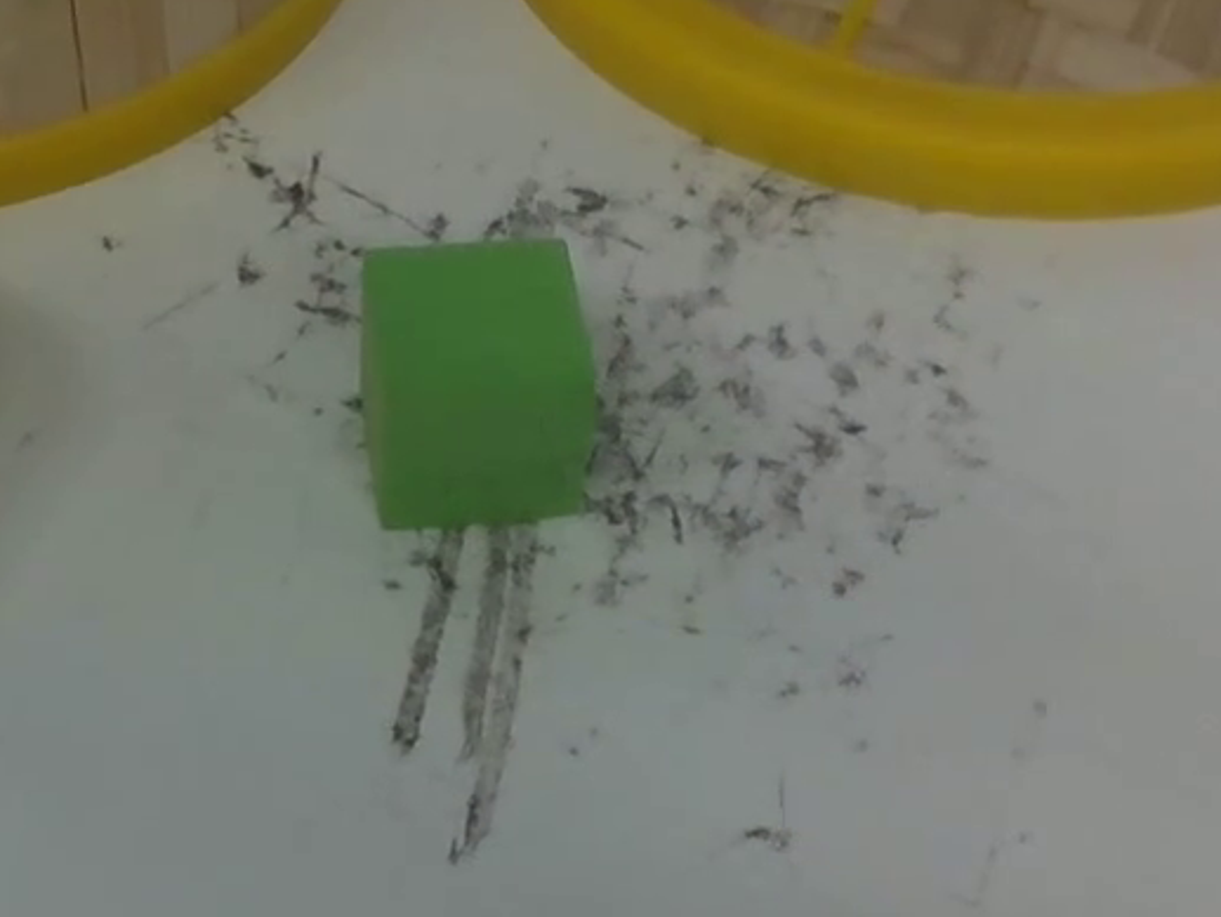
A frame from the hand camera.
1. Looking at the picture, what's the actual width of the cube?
about 37 mm
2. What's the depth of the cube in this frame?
about 346 mm
